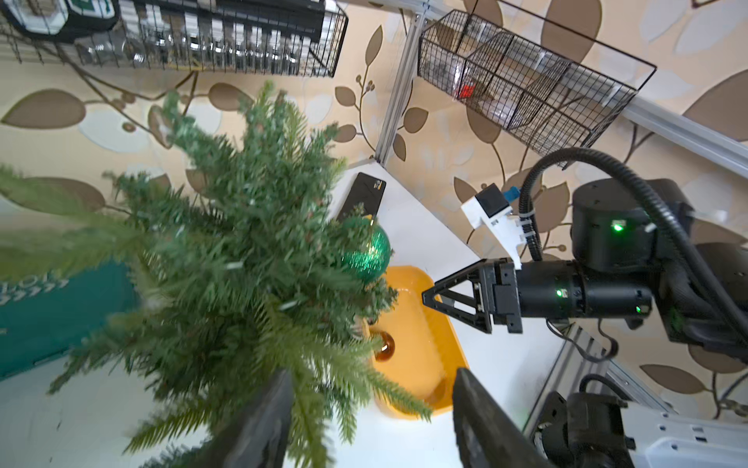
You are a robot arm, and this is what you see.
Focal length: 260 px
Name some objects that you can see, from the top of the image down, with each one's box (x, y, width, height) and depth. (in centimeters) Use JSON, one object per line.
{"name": "black wire basket", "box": [0, 0, 348, 77], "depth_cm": 36.0}
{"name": "black wire basket", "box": [418, 10, 223, 146], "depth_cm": 51.4}
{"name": "green artificial christmas tree", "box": [0, 83, 430, 384], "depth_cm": 17.7}
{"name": "black smartphone", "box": [337, 173, 49, 47], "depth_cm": 74.2}
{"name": "green glitter ball ornament", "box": [342, 217, 50, 66], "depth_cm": 20.5}
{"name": "orange plastic tray", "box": [369, 266, 99, 153], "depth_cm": 48.6}
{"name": "orange shiny ball ornament", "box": [375, 331, 20, 31], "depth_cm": 45.1}

